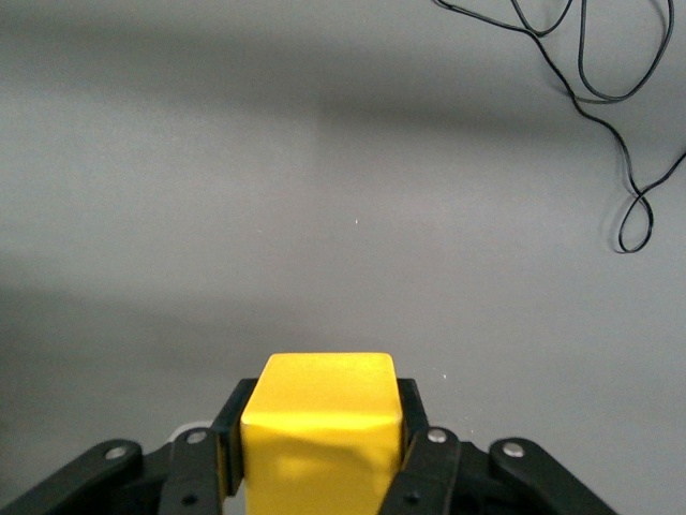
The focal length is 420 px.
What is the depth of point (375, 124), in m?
0.516
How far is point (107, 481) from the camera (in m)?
0.099
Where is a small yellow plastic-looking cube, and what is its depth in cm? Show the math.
Position in the image: (323, 415)
Edges: (241, 433), (401, 433)
Apparent size = 401 − 241 = 160 px
True size ≈ 4.8 cm
Depth = focal length × true size / apparent size = 420 × 4.8 / 160 = 12.6 cm
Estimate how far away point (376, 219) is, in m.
0.529
